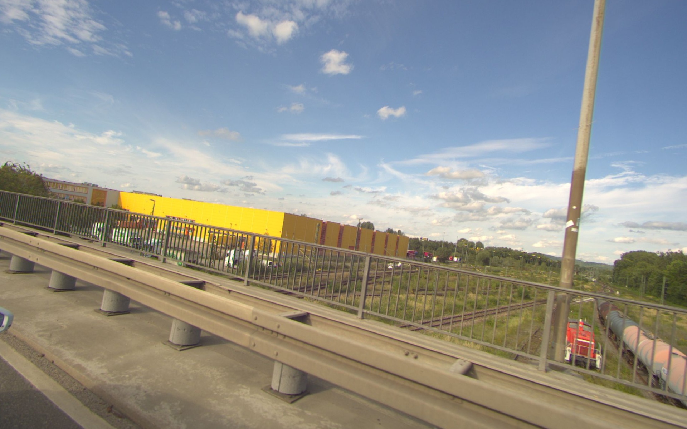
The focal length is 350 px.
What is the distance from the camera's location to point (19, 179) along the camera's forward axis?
51822mm

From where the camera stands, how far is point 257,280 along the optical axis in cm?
5610

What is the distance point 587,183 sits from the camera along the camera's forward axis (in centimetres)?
447

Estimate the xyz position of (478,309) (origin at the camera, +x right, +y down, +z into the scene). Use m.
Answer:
(25.30, 15.42, 66.66)

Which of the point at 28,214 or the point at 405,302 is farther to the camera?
the point at 405,302

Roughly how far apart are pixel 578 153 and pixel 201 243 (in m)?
6.90

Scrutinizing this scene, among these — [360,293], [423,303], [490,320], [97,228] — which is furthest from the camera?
[360,293]

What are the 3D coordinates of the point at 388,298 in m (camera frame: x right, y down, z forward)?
(6.89, 11.47, 56.27)

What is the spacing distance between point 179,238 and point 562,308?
7.34m

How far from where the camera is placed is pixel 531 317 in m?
63.8

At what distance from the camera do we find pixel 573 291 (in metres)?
4.08

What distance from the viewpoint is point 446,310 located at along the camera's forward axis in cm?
5922

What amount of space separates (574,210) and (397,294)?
5600 centimetres

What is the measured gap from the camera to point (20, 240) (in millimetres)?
4714

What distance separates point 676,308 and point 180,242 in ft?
26.8

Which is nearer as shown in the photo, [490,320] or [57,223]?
[57,223]

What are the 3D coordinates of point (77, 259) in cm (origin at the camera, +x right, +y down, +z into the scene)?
(-300, 38, 396)

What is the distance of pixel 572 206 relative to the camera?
440 cm

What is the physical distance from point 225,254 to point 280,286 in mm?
52416

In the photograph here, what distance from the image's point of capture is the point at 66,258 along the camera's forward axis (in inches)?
166

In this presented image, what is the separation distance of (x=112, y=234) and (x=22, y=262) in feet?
12.7

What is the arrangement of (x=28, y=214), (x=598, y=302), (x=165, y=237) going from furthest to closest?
(x=28, y=214) → (x=165, y=237) → (x=598, y=302)

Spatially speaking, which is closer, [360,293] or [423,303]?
[423,303]
